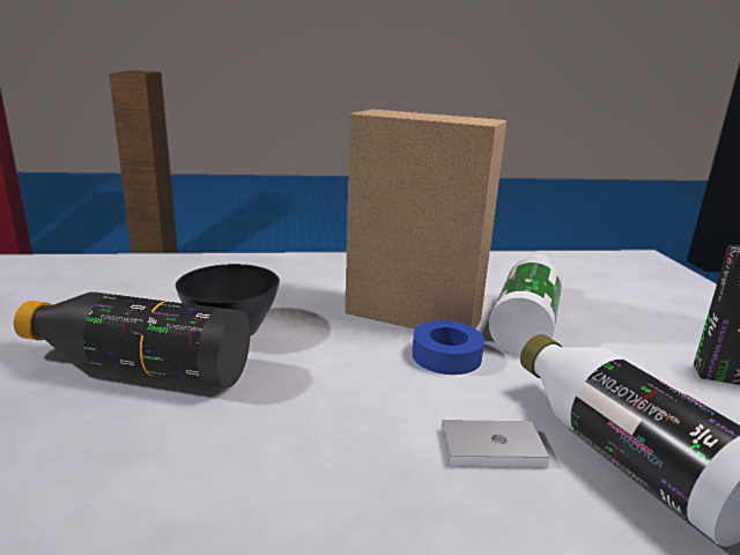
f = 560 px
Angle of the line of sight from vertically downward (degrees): 68°
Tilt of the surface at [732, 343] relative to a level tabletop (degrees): 90°
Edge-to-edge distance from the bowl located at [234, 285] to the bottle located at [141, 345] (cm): 1 cm
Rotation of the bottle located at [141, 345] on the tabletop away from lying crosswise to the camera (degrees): 12°
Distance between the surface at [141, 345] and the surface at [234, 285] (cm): 14 cm
